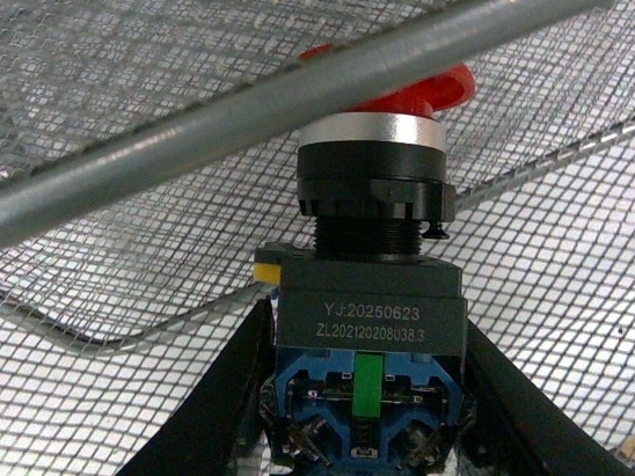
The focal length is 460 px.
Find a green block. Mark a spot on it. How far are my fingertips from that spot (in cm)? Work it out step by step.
Where the fingertips would meet: pixel (348, 302), depth ≈ 10.2 cm
Green block: pixel (369, 365), depth ≈ 7.6 cm
Ahead = object depth − fingertip depth = 7.6 − 10.2 = -2.6 cm
Right of the fingertips ≈ 0.1 cm
Down from the fingertips ≈ 0.5 cm
Straight-line distance = √(ahead² + right² + down²) = √((-2.6)² + 0.1² + 0.5²) = 2.6 cm
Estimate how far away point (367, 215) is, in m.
0.08
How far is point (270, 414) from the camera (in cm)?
7.9
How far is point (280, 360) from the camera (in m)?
0.08
